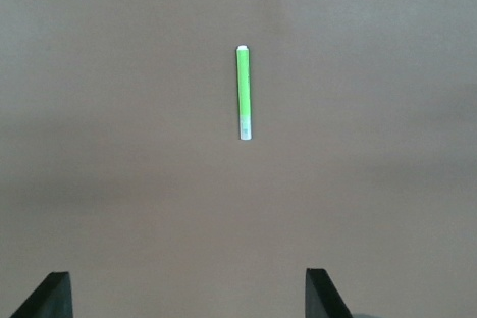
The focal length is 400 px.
Q: Along the approach direction, how far must the gripper still advance to reach the green pen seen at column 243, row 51?
A: ~39.2 cm.
Q: The green pen left of the gripper? Reply YES or NO.
A: NO.
Q: how much up/down does the arm need to go, in the gripper's own frame, to face the green pen straight on
A: Up: 13.3 cm.
